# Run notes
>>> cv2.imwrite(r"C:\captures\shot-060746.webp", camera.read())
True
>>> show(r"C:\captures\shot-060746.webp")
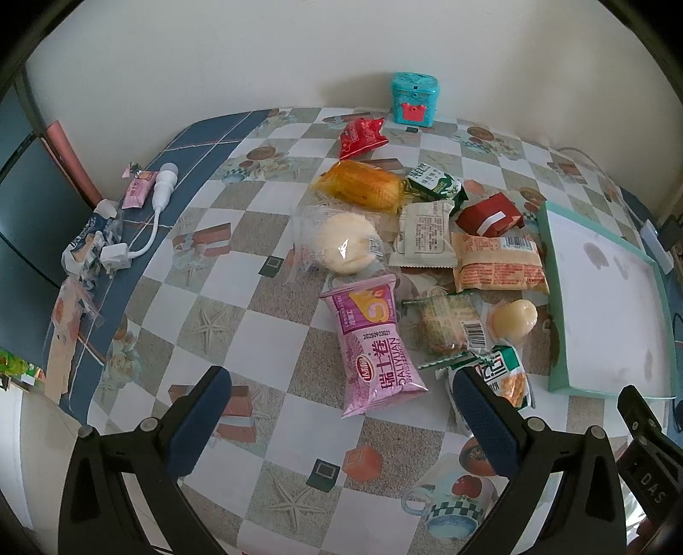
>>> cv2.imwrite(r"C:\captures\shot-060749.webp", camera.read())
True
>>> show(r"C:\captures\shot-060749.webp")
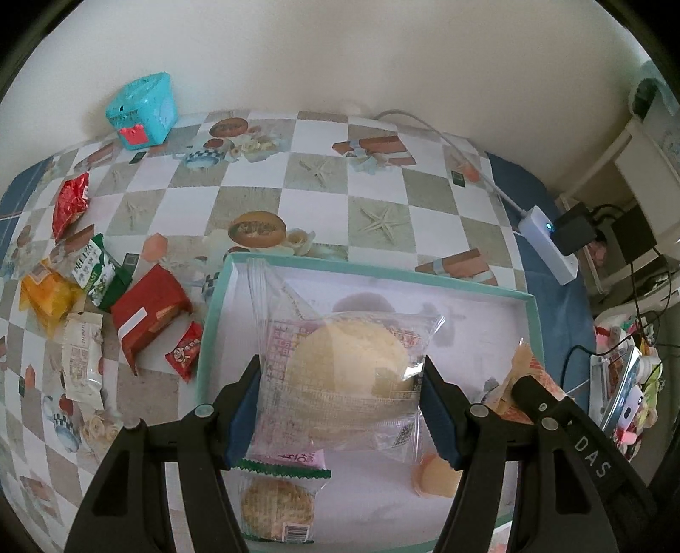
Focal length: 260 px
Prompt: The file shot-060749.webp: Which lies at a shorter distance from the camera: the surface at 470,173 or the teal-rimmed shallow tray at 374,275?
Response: The teal-rimmed shallow tray at 374,275

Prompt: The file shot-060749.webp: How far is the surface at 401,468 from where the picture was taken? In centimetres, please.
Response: 16.8 cm

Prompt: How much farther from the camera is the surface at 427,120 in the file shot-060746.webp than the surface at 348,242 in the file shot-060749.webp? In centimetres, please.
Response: 13.1 cm

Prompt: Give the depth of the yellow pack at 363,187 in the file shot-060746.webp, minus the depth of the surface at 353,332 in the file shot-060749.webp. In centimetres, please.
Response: 15.7 cm

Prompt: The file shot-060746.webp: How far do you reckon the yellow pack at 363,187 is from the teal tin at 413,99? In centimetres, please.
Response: 23.4 cm

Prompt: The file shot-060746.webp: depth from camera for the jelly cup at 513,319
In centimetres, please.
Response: 18.0 cm

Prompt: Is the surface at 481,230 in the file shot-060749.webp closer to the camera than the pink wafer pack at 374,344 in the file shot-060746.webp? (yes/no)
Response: No

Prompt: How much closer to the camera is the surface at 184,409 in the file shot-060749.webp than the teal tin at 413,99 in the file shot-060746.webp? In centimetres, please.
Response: 16.9 cm

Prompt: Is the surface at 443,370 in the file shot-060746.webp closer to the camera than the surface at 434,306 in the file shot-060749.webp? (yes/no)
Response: Yes

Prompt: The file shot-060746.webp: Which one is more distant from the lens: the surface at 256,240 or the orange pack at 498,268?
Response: The surface at 256,240

